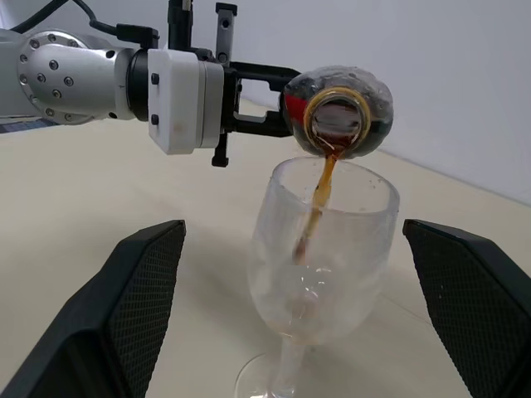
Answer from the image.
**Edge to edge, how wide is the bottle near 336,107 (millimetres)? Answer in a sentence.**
Side to side, the width of the bottle near 336,107 is about 59 millimetres.

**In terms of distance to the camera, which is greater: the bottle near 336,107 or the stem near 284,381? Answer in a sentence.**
Depth comparison of the bottle near 336,107 and the stem near 284,381: the farther is the stem.

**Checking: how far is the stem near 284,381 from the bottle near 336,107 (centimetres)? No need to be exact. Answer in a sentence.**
The segment joining the stem near 284,381 and the bottle near 336,107 has a length of 21 centimetres.

